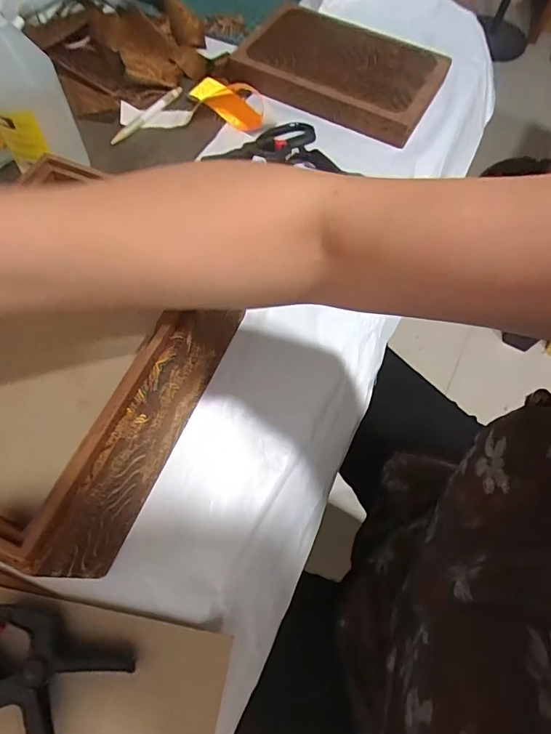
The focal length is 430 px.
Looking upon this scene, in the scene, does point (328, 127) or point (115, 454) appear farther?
point (328, 127)

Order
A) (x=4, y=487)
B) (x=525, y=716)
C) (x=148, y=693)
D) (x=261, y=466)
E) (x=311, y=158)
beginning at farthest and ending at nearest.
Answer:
(x=311, y=158) > (x=261, y=466) > (x=148, y=693) > (x=4, y=487) > (x=525, y=716)

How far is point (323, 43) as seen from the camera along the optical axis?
586 mm

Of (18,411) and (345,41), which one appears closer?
(18,411)

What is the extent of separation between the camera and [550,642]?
175mm

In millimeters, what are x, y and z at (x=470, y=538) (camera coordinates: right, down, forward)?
(110, 97, 243)

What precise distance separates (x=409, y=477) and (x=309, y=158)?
0.42 m

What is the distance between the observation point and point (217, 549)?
13.86 inches

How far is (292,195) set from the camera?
23.9cm

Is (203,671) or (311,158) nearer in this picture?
(203,671)

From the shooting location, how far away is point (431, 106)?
1.921 ft

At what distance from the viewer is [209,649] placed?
0.31m

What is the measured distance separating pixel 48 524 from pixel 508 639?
234 mm

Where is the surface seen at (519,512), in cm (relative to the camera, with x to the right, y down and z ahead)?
(12.4, 7.4, 21.9)

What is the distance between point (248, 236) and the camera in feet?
0.75

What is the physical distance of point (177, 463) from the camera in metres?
0.37

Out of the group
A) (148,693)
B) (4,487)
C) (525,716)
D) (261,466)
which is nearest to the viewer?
(525,716)

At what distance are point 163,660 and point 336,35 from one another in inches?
28.85

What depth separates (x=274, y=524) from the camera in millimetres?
386

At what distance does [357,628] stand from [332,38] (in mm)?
718

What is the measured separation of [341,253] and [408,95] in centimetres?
49.1

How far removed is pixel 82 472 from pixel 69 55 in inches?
25.60

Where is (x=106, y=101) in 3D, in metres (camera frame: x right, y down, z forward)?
(-0.231, -0.363, 0.590)
